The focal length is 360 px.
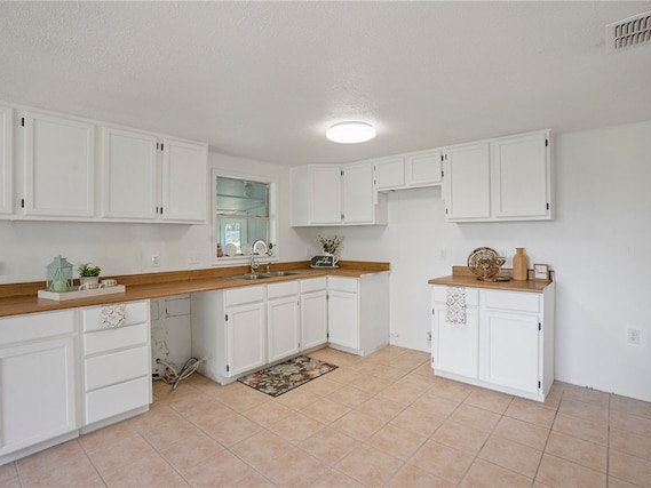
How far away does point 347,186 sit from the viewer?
4321 mm

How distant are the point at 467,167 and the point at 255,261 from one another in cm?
245

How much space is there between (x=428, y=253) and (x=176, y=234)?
2.62 meters

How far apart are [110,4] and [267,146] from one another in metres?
2.14

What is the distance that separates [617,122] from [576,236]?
93 cm

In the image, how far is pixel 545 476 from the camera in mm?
1979

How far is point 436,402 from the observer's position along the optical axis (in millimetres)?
2861

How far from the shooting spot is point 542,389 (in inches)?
111

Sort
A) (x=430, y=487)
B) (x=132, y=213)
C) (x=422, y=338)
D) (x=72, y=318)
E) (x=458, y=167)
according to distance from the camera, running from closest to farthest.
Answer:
(x=430, y=487) → (x=72, y=318) → (x=132, y=213) → (x=458, y=167) → (x=422, y=338)

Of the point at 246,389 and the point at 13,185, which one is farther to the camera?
the point at 246,389

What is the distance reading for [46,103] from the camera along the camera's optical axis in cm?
233

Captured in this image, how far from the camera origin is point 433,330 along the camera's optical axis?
3371 millimetres

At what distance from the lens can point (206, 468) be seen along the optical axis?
6.79ft

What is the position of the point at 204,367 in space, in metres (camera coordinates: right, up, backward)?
(-1.15, -1.18, -3.44)

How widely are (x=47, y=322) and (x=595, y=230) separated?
4.10 metres

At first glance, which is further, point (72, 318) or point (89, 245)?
point (89, 245)

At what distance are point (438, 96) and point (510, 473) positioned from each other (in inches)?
88.0

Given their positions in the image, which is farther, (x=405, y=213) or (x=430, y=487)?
(x=405, y=213)

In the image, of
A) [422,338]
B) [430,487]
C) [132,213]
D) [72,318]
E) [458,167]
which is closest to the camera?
[430,487]

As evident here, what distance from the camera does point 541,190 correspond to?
299cm

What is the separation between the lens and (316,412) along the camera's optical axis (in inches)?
107

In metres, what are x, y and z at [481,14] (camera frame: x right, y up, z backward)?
(0.62, 0.92, -1.44)

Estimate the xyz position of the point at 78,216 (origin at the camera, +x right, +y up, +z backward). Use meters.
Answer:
(-1.78, 0.20, -2.60)
